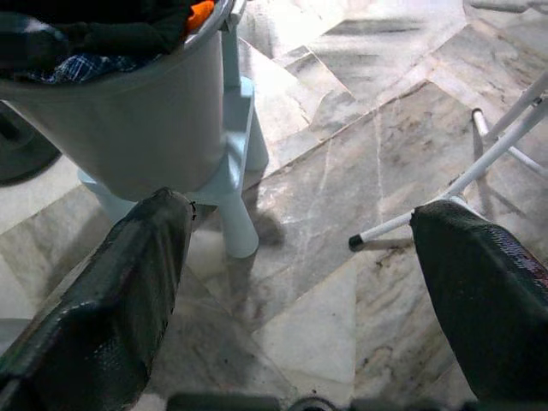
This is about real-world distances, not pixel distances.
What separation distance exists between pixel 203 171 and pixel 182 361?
428mm

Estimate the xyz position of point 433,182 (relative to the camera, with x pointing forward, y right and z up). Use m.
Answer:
(0.923, 0.425, 0.055)

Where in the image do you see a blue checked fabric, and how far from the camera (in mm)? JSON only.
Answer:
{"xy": [93, 64], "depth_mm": 287}

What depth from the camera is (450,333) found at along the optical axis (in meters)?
0.081

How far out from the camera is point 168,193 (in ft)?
0.306

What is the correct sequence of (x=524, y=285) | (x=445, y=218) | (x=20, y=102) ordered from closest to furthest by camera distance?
1. (x=524, y=285)
2. (x=445, y=218)
3. (x=20, y=102)

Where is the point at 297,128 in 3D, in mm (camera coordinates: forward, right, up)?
(995, 68, 215)

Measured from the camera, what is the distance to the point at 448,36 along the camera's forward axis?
1.178 m

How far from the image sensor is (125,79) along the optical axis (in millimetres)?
304

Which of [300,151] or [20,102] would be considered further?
[300,151]

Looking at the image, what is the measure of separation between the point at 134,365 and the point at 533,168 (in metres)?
0.976

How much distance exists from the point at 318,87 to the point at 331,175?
0.313 meters

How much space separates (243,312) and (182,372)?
17.2 cm

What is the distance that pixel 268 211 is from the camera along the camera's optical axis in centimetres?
88.0

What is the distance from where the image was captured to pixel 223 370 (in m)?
0.727

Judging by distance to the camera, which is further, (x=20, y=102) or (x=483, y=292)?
(x=20, y=102)

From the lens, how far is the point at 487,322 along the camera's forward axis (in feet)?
0.222

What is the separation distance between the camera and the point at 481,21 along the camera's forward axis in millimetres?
1216
